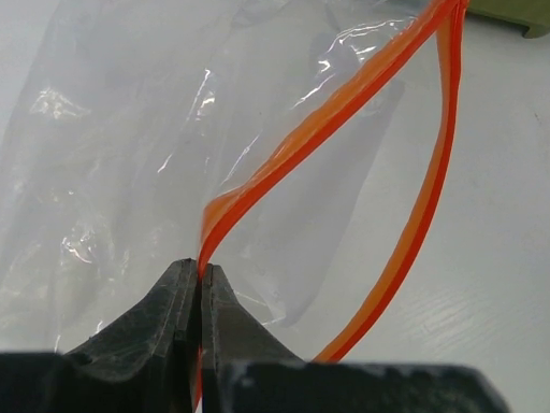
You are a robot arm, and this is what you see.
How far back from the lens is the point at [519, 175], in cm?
41.8
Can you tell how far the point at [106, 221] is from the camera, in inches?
12.5
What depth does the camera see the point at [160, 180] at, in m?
0.335
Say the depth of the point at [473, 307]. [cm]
37.2
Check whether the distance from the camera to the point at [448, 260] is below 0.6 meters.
Yes
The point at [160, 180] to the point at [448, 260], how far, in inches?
9.0
